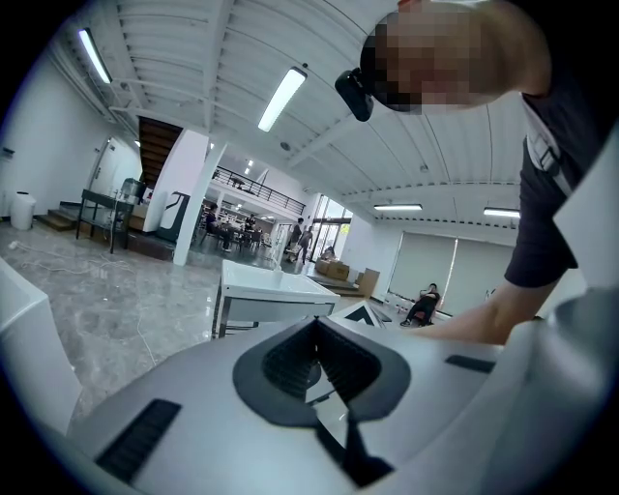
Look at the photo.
Please report the distance between the lens and the spot at pixel [335, 133]. Measure in centimetres. Round it. Digits only.
=> 176
Which has the lower depth value, the spot at pixel [234, 274] or the spot at pixel [412, 245]?
=> spot at pixel [234, 274]
Find the depth of the spot at pixel [368, 233]. Measure in centimetres. Round it. Digits only.
=> 520
Along the camera's depth axis, how much farther is the spot at pixel [390, 290] than the spot at pixel [396, 124] (centimetres)? Round it. Digits only.
=> 303
Find the distance between the spot at pixel [234, 274] and the spot at pixel [390, 290]. Measure in centimetres. Round it. Digits only.
=> 494
How far is the spot at pixel [349, 286] from me, looking through this camera (centimetres)? Round it. Digits only.
=> 472
Calculate the distance from the spot at pixel [396, 124] to the spot at pixel [335, 133]. Measure in centimetres. Round it. Digits only.
=> 84
